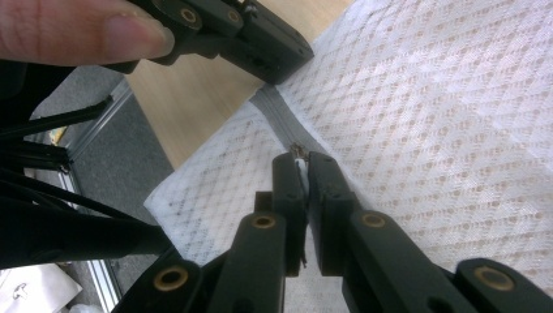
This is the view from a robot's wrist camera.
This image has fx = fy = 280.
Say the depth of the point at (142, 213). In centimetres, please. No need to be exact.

107 centimetres

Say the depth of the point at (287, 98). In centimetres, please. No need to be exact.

15 centimetres

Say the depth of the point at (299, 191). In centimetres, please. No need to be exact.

8 centimetres

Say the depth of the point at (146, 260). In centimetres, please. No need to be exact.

103 centimetres

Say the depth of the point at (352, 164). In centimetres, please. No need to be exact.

13 centimetres

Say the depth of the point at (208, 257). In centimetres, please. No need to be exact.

15 centimetres

